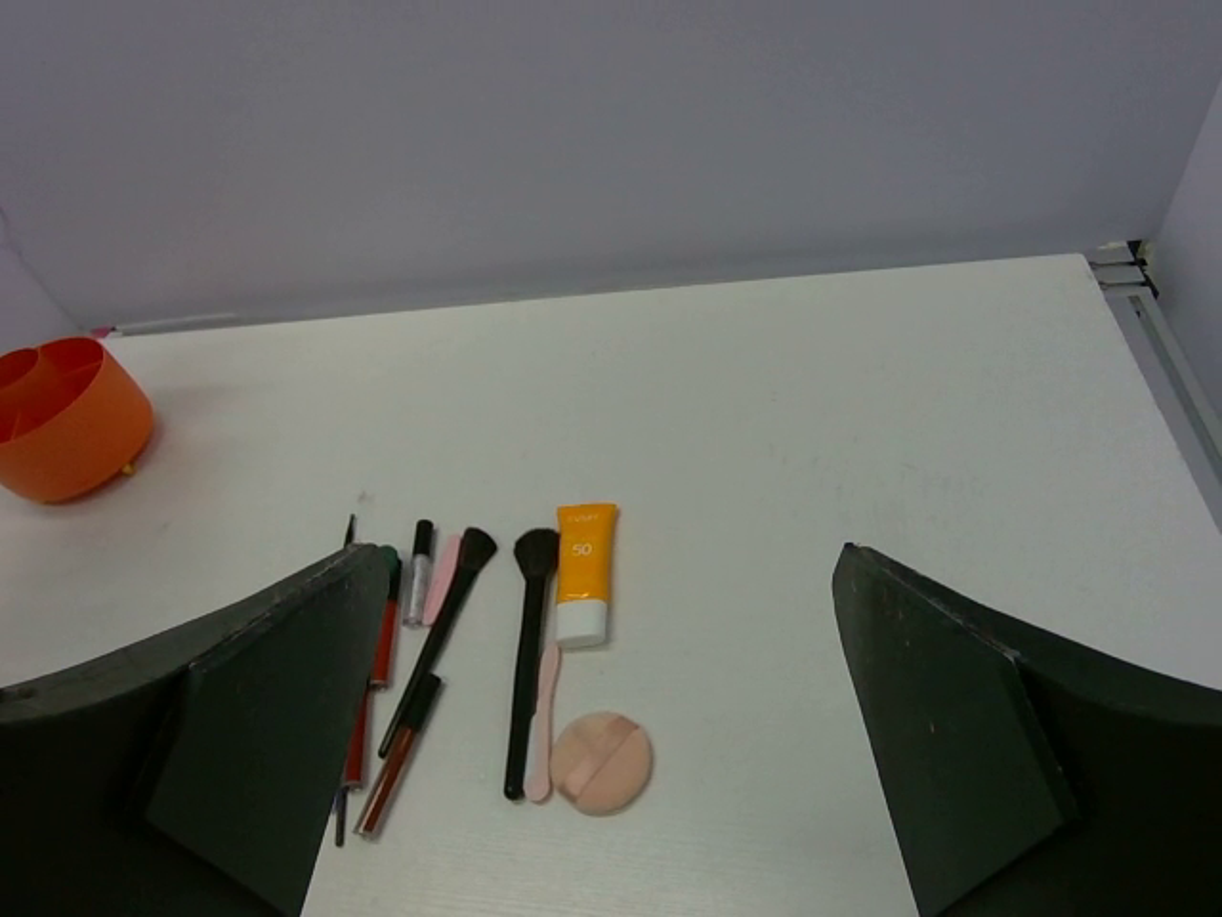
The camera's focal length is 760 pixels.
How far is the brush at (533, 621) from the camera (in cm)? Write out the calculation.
Actual size ≈ 15.3 cm
Edges: (528, 748), (537, 531)
Size in pixels = √((537 − 528)² + (748 − 531)²) = 217 px
Distance = focal length × actual size / size in pixels = 760 × 15.3 / 217 = 53.6 cm
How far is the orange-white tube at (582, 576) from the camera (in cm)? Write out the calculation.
Actual size ≈ 3.5 cm
Edges: (558, 576), (610, 577)
Size in pixels = √((610 − 558)² + (577 − 576)²) = 52 px
Distance = focal length × actual size / size in pixels = 760 × 3.5 / 52 = 51.2 cm
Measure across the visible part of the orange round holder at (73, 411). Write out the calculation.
Actual size ≈ 15.1 cm
Edges: (76, 339), (76, 495)
Size in pixels = 495 − 339 = 156 px
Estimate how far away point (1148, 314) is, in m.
0.616
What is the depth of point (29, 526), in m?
0.694
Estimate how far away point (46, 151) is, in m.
0.751
